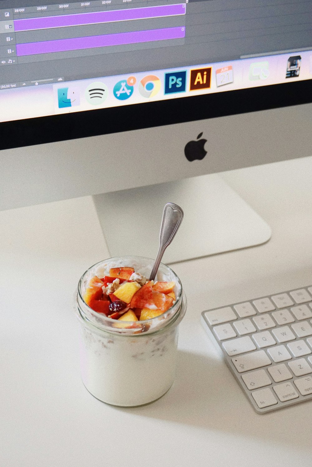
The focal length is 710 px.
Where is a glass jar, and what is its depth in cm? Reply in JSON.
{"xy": [128, 347], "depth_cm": 54.5}
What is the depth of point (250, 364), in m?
0.608
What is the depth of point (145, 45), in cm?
63.4
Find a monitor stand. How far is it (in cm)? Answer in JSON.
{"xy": [197, 227], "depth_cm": 77.3}
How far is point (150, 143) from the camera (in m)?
0.683
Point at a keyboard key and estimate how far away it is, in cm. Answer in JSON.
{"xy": [251, 361], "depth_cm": 61.1}
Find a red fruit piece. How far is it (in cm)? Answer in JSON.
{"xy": [93, 290], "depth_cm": 56.6}
